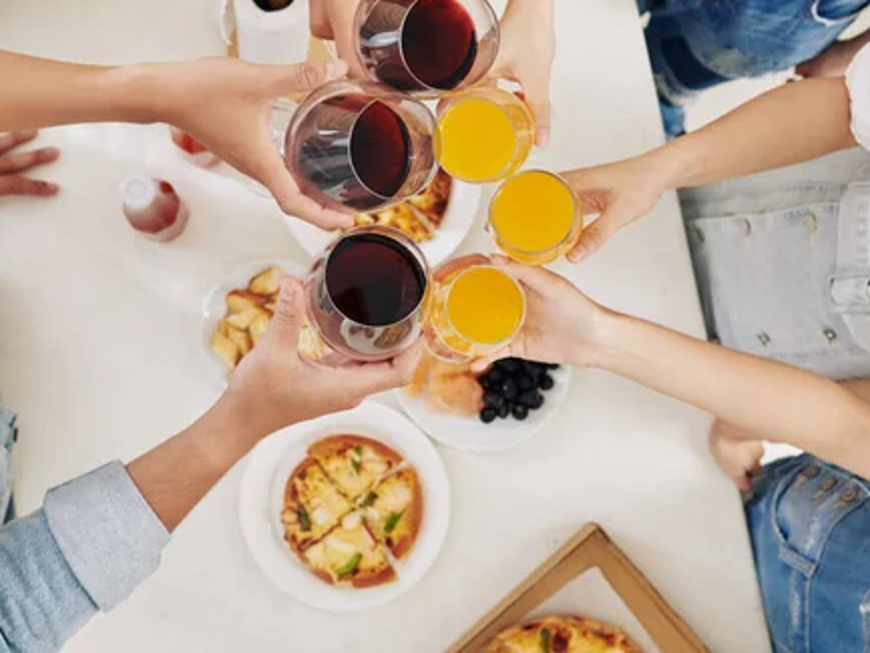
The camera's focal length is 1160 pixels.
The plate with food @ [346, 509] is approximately twenty-five centimetres in width.
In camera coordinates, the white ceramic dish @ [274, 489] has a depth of one hundred forty centimetres.
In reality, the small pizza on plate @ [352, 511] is seventeen centimetres wide.
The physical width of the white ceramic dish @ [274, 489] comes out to twenty-five centimetres.
